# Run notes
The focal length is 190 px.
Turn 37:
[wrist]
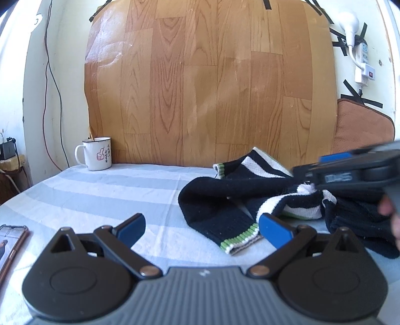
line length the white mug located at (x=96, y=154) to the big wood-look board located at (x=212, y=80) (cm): 36.7
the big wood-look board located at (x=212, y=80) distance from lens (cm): 43.7
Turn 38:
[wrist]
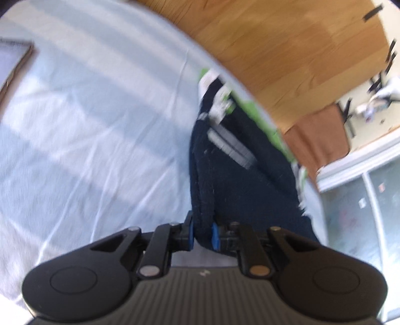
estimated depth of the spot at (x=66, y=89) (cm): 13.5
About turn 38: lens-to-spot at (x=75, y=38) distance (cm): 15.5
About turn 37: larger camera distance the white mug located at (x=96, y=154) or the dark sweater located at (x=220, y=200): white mug
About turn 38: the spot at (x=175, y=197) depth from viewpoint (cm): 18.8
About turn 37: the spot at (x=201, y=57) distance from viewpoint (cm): 41.6
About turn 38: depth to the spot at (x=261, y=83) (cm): 50.1
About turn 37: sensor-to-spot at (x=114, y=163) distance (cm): 51.6
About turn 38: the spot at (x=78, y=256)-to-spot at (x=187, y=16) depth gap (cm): 28.7
